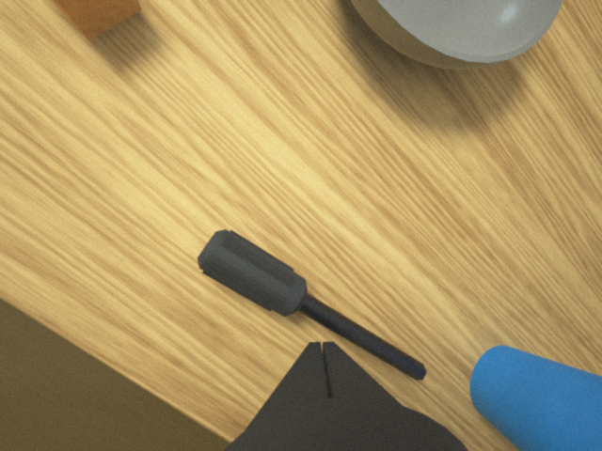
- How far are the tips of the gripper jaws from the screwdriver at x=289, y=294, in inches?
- 1.6 inches
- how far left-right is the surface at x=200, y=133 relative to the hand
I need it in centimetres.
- 5.7 centimetres left
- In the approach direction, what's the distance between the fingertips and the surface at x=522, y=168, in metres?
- 0.062 metres
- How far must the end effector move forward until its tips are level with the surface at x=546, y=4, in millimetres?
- 38 millimetres
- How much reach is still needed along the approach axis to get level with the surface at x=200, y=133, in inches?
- 0.4 inches
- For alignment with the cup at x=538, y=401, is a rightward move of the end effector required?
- Yes
